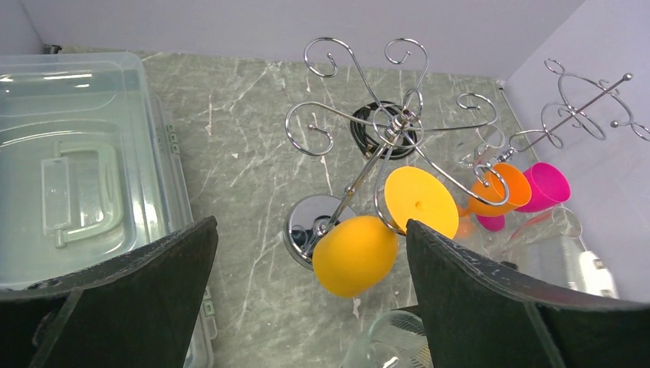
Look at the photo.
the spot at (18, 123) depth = 0.351 m
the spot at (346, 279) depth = 0.357 m
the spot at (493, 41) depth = 0.874 m
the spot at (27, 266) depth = 0.296 m
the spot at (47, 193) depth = 0.325 m
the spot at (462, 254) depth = 0.100 m
